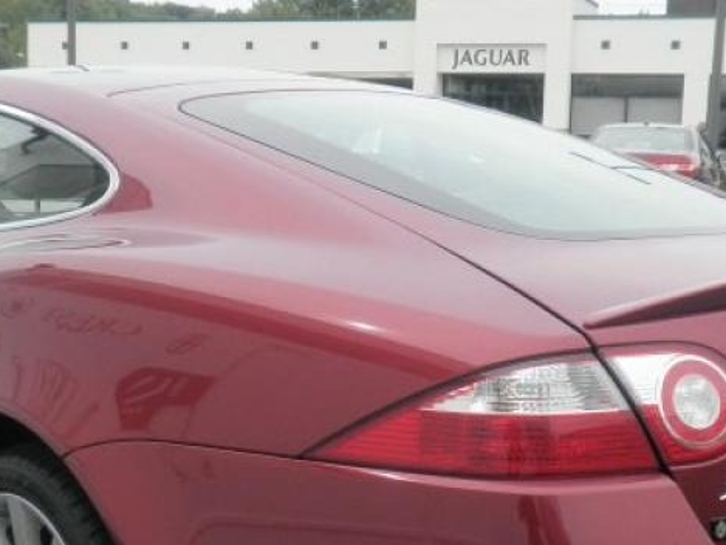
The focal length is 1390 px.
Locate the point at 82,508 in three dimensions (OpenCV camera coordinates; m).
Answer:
(-0.48, 0.40, 2.34)

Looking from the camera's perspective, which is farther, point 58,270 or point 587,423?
point 58,270

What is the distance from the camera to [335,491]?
1996mm

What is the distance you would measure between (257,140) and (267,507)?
93 centimetres

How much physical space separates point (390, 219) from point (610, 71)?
150ft

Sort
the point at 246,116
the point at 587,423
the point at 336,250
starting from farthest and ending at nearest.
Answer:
the point at 246,116
the point at 336,250
the point at 587,423

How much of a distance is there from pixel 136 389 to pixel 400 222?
0.53 m

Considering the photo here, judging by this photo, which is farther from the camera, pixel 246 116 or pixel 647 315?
pixel 246 116

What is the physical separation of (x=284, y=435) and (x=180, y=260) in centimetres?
46

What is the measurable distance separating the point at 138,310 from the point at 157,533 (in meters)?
0.38

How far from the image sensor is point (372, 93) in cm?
345

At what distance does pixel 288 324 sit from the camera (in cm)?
213

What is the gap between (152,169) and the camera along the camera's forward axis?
106 inches

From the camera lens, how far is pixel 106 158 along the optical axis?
2.78 m

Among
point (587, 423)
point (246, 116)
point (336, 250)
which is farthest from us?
point (246, 116)

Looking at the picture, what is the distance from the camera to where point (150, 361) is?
88.9 inches

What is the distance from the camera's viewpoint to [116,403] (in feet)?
7.45

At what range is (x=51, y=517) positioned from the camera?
2.38 meters

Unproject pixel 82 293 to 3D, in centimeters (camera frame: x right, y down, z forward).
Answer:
(-49, 4, 243)

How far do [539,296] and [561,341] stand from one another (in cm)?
12

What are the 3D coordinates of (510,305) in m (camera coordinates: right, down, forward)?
(0.22, 0.05, 2.08)

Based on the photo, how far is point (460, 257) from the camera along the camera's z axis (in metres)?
2.25

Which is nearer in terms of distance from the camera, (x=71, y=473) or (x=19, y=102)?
(x=71, y=473)
